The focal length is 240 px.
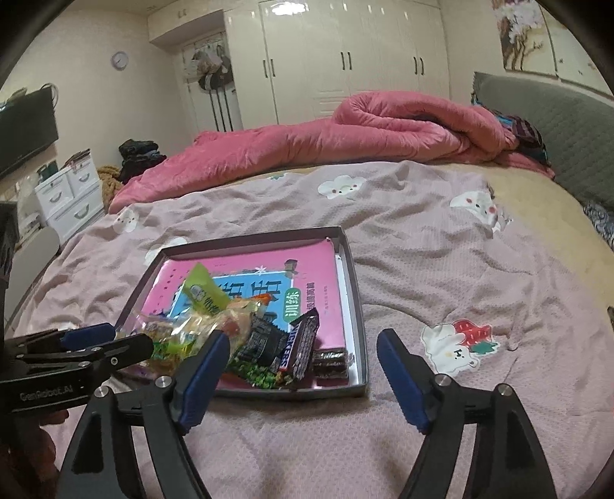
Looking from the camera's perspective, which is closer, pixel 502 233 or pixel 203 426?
pixel 203 426

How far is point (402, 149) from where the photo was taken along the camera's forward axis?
2.156 feet

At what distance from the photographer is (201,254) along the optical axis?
357 mm

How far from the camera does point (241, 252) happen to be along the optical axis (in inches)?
13.97

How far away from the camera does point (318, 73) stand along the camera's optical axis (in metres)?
1.971

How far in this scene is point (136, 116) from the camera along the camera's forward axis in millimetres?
1739

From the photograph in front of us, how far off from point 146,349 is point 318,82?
265.1cm

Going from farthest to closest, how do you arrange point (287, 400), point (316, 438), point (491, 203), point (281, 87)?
1. point (281, 87)
2. point (491, 203)
3. point (287, 400)
4. point (316, 438)

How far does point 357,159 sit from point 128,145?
2141 millimetres

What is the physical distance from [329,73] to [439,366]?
8.690 feet

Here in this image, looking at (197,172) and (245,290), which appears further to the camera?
(197,172)

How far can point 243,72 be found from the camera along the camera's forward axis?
1949 mm

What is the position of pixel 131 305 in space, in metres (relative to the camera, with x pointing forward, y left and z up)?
(0.261, 0.247, -0.073)

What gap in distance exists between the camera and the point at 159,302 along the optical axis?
290mm

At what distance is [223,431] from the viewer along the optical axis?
0.500ft

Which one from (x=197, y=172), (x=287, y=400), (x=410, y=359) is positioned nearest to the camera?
(x=410, y=359)

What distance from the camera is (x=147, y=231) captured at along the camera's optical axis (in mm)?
464

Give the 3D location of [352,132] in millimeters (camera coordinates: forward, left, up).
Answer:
(678, -142, 371)

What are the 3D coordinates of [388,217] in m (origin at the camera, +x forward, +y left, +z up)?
(0.353, -0.127, 0.052)

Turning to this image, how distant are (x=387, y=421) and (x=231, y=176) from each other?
70.6 centimetres

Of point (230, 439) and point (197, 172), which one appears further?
point (197, 172)

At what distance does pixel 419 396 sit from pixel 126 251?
0.550 m

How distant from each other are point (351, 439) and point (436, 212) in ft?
1.165
